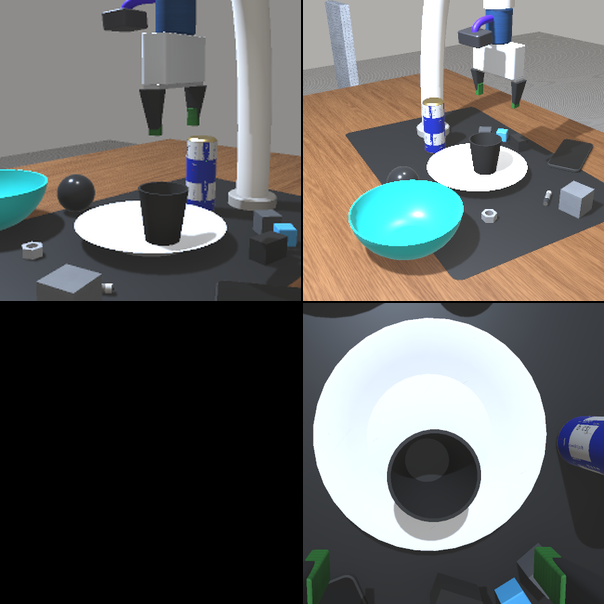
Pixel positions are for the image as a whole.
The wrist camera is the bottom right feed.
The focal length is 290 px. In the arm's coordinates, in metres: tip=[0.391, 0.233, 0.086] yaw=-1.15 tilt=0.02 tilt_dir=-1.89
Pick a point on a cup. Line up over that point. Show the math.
Cup: at (434, 475)
Going straight down, the gripper lands at: (418, 485)
Offset right in the image: about 0.017 m
Offset up in the image: about 0.007 m
Image right, in the arm's axes = (cos(yaw), sin(yaw)) = (cos(-1.15), sin(-1.15)) = (0.408, -0.913)
Image up, in the arm's axes = (-sin(yaw), cos(yaw)) = (0.913, 0.408)
Move = offset right * image right + offset up * image up = 0.017 * (0.408, -0.913) + 0.007 * (0.913, 0.408) = (0.013, -0.013) m
Target = tip + move = (0.391, 0.233) + (0.013, -0.013) = (0.404, 0.220) m
Distance to move = sqrt(0.013^2 + (-0.013)^2) = 0.018 m
Lined up before the move (within 0.02 m)? 0.018 < 0.02, so yes
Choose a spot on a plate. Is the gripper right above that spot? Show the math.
Plate: at (423, 395)
Going straight down, the gripper lands at: (418, 485)
Offset right in the image: about 0.007 m
Offset up in the image: about 0.089 m
Image right, in the arm's axes = (cos(yaw), sin(yaw)) = (cos(-1.15), sin(-1.15)) = (0.408, -0.913)
Image up, in the arm's axes = (-sin(yaw), cos(yaw)) = (0.913, 0.408)
Move = offset right * image right + offset up * image up = 0.007 * (0.408, -0.913) + 0.089 * (0.913, 0.408) = (0.084, 0.030) m
Target = tip + move = (0.391, 0.233) + (0.084, 0.030) = (0.475, 0.263) m
Distance to move = sqrt(0.084^2 + 0.030^2) = 0.089 m
Lined up (within 0.02 m)? 0.089 >= 0.02, so no
